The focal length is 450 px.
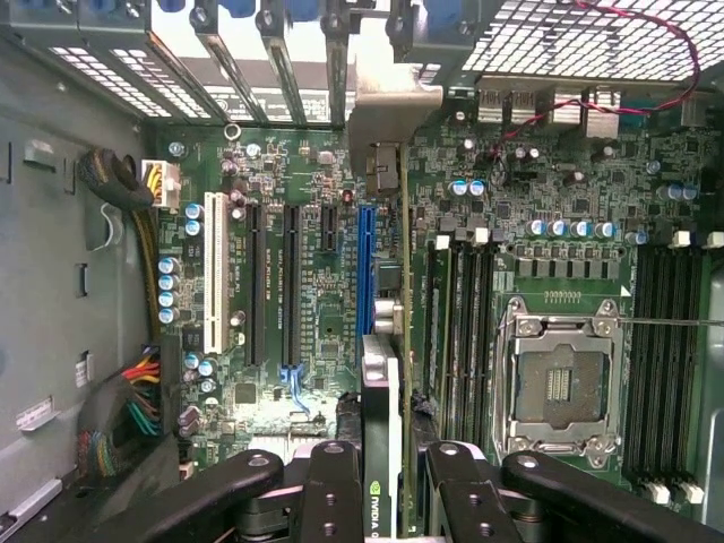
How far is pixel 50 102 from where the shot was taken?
0.540 ft

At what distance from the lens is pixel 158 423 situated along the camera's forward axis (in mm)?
229

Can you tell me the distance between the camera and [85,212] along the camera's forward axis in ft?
0.62

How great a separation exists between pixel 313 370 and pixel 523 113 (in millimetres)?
181

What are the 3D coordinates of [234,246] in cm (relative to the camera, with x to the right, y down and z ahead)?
(-7.0, -1.7, 24.6)

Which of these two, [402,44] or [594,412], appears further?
[594,412]

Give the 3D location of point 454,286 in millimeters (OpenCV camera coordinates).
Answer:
(53, 6, 252)

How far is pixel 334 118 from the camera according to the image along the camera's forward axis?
231 millimetres

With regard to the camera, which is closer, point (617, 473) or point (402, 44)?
point (402, 44)

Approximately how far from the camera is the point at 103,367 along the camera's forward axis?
20.6 cm

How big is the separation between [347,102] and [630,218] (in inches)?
6.96

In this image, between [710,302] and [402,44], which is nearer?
[402,44]

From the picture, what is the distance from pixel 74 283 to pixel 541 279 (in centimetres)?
23.5

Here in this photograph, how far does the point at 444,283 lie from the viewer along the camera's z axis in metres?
0.25

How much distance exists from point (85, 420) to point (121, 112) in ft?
0.47

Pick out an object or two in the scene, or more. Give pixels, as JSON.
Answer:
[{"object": "silvery bracket", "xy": [390, 119]}, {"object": "gpu", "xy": [379, 407]}]

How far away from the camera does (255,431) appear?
25.5 cm

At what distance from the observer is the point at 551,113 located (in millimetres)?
225
